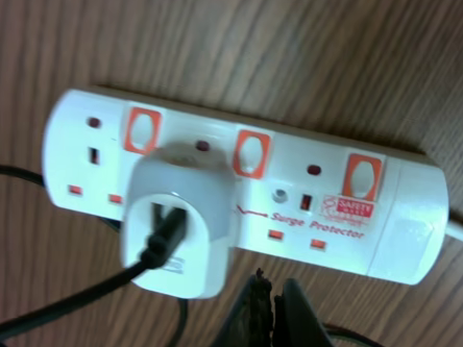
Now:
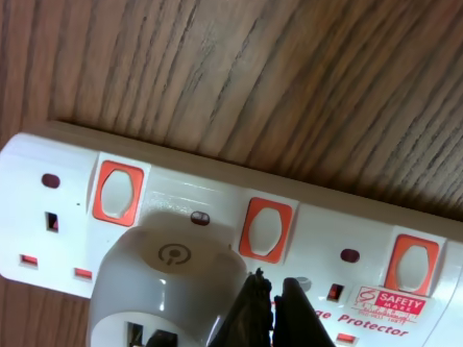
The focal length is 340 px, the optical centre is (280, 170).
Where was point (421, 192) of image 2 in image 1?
[372, 128]
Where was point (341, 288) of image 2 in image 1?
[310, 198]
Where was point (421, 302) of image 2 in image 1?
[371, 206]
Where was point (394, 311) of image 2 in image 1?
[351, 215]
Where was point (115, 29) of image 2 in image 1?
[139, 14]
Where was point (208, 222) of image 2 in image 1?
[208, 149]
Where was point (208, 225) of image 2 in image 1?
[208, 151]
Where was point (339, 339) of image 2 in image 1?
[312, 245]
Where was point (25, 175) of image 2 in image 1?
[74, 119]
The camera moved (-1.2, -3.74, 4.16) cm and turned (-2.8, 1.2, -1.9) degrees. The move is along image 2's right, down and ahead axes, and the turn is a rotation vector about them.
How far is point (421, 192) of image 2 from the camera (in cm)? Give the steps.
Same point in image 1: (372, 128)
Lens distortion: small
Corrected for the turn = (372, 128) rotated by (2.8, -1.2, 1.9) degrees = (367, 114)
Parallax in y = 114 - 192 = -78 px
Pixels from centre = 114 - 170 = -56 px
Depth = (focal length · move down - pixels from centre · move ahead) / parallax = (340 · (-3.74) - (-56) · 4.16) / (-78) = (-1271.6 - (-232.96)) / (-78) = -1038.64 / (-78) = 13.3 cm
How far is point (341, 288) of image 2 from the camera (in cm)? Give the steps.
Same point in image 1: (310, 198)
Lens distortion: small
Corrected for the turn = (310, 198) rotated by (2.8, -1.2, 1.9) degrees = (302, 182)
Parallax in y = 182 - 288 = -106 px
Pixels from centre = 182 - 170 = 12 px
Depth = (focal length · move down - pixels from centre · move ahead) / parallax = (340 · (-3.74) - 12 · 4.16) / (-106) = (-1271.6 - 49.92) / (-106) = -1321.52 / (-106) = 12.5 cm
